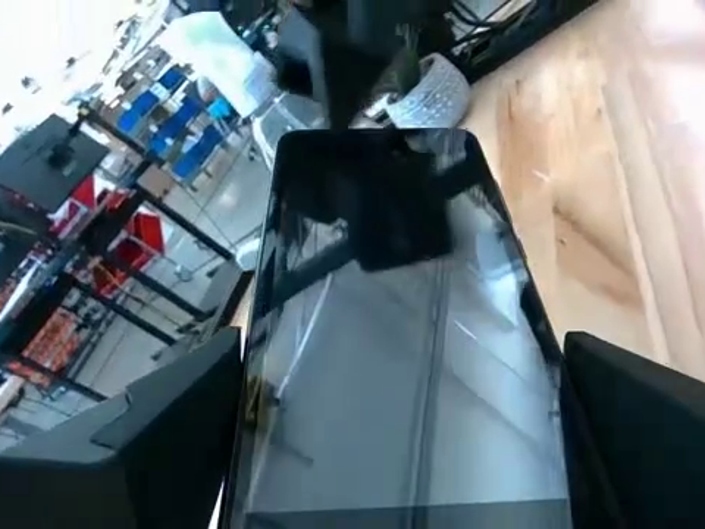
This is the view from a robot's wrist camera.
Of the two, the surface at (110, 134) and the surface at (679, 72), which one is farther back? the surface at (110, 134)
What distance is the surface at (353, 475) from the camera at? 0.08 m
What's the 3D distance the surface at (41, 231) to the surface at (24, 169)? 0.36 m
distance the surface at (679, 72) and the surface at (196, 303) 3.77 m
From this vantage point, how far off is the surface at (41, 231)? 2.80 m
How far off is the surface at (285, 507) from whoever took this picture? 0.08 m
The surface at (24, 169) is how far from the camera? 2.73 m
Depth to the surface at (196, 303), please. 3.78 m
